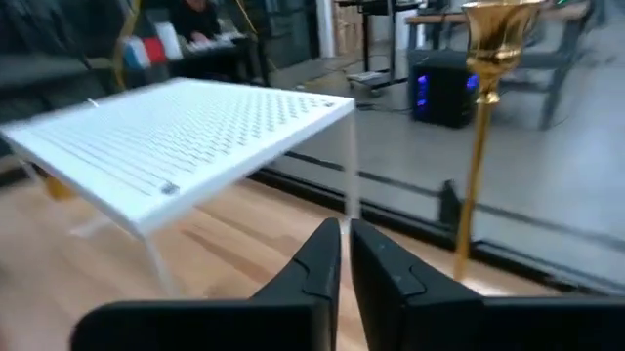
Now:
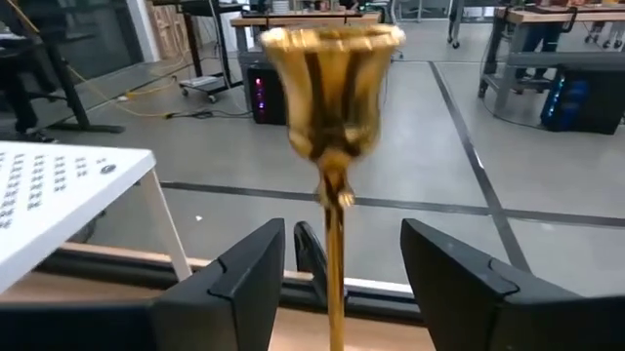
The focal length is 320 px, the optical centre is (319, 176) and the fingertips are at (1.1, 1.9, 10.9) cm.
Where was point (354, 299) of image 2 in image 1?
[480, 245]
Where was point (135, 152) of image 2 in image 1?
[343, 98]
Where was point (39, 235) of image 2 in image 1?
[287, 136]
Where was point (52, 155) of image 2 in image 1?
[292, 96]
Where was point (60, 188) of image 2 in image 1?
[302, 112]
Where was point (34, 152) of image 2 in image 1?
[276, 93]
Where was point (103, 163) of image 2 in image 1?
[325, 101]
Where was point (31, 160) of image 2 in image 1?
[275, 97]
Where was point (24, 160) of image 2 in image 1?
[270, 96]
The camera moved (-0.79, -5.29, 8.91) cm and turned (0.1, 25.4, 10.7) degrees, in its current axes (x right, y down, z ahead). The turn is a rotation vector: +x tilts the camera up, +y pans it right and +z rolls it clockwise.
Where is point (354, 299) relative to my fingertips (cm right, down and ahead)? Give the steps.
Match in image 1: (480, 245)
Lens distortion: small
Without the rotation = (480, 245) rotated by (-0.1, -25.4, -10.7) degrees = (336, 223)
Shift in y = 223 − 299 = -76 px
Pixels from centre = 223 − 176 = 47 px
Depth = (focal length × move down − pixels from centre × move ahead) / shift = (320 × (-5.29) − 47 × 8.91) / (-76) = (-1692.8 − 418.77) / (-76) = -2111.57 / (-76) = 27.8 cm
Right of the camera = (x − centre x) × depth / focal length = (354 − 319) × 27.8 / 320 = 3.0 cm
Down from the camera = (y − centre y) × depth / focal length = (299 − 176) × 27.8 / 320 = 10.7 cm
Offset = (right, down, depth) − fingertips = (3.0, 10.7, 27.8) − (1.1, 1.9, 10.9) = (1.9, 8.8, 16.9) cm
If I closed now, would that point be between the fingertips? no
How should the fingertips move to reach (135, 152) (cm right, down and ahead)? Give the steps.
Match in image 1: (343, 98)
Lens distortion: small
Without the rotation = (343, 98) rotated by (-0.1, -25.4, -10.7) degrees = (180, 103)
Shift in y = 103 − 152 = -49 px
Pixels from centre = 103 − 176 = -73 px
Depth = (focal length × move down − pixels from centre × move ahead) / shift = (320 × (-5.29) − (-73) × 8.91) / (-49) = (-1692.8 − (-650.43)) / (-49) = -1042.37 / (-49) = 21.3 cm
Right of the camera ≈ -12.5 cm
Down from the camera ≈ -1.6 cm
Offset = (right, down, depth) − fingertips = (-12.5, -1.6, 21.3) − (1.1, 1.9, 10.9) = (-13.6, -3.5, 10.4) cm
If I closed now, would that point be between the fingertips? no
